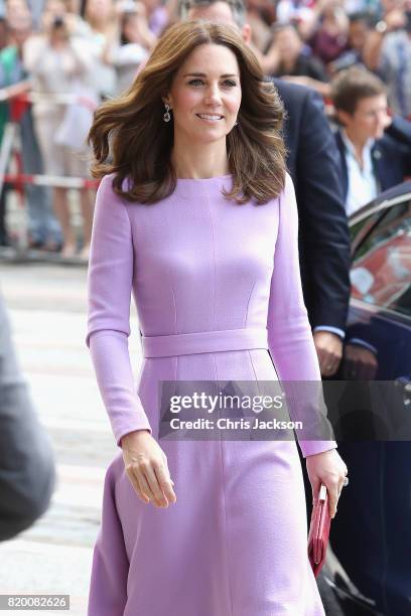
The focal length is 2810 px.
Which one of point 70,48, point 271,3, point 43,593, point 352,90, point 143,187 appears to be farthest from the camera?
point 271,3

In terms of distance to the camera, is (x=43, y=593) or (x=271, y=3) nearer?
(x=43, y=593)

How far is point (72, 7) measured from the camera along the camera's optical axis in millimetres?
28312

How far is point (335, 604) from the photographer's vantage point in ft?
29.2

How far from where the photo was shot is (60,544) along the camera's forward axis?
36.8ft

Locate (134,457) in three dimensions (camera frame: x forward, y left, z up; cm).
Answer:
(629, 16, -33)

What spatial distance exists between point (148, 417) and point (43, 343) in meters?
12.5

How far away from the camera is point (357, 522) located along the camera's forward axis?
827 centimetres

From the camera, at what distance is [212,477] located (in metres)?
6.55

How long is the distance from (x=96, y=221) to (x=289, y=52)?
62.1ft

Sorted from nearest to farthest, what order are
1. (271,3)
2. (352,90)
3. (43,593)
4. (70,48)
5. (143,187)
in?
(143,187)
(43,593)
(352,90)
(70,48)
(271,3)

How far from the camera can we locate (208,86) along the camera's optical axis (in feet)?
22.3

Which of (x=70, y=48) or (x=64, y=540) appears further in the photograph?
(x=70, y=48)

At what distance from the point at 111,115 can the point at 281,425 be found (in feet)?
2.93

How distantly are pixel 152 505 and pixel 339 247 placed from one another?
2.21 metres

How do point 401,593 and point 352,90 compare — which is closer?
point 401,593

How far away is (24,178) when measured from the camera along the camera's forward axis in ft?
86.5

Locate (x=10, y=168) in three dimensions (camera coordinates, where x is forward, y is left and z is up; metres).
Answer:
(26.62, 1.85, 1.32)

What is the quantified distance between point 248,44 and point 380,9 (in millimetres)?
23632

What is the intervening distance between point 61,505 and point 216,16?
4091 millimetres

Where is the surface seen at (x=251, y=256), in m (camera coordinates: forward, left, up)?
(6.67, -0.11, 0.12)

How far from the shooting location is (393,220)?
30.0 ft

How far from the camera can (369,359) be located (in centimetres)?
844
